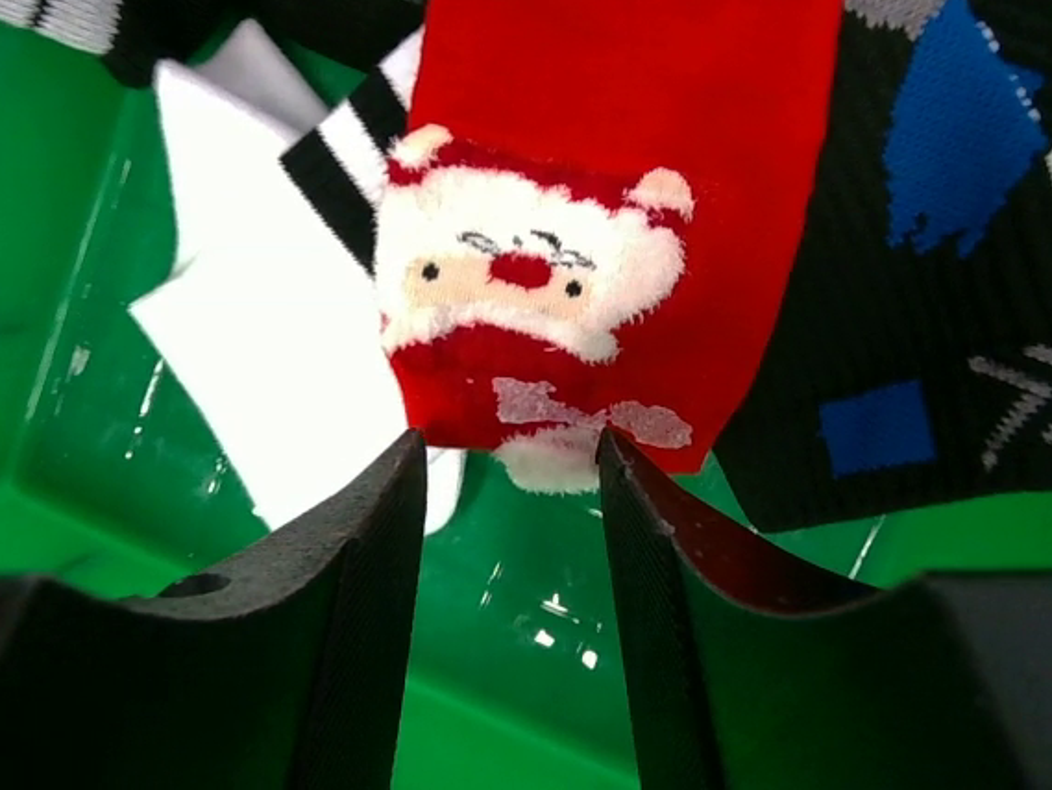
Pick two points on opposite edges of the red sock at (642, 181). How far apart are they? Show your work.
Actual span ~ 7.7 cm
Edge pixels: (409, 127), (803, 219)
Apparent span = sqrt((803 - 409)**2 + (219 - 127)**2) = 405 px
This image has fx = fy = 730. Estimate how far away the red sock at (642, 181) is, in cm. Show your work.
Distance from the camera = focal length * actual span / apparent span = 730 * 7.7 / 405 = 13.9 cm
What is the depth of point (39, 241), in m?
0.175
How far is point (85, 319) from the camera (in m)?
0.191
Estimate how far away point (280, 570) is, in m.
0.079
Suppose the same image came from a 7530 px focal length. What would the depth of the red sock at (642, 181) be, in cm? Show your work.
Distance from the camera = focal length * actual span / apparent span = 7530 * 7.7 / 405 = 143.2 cm
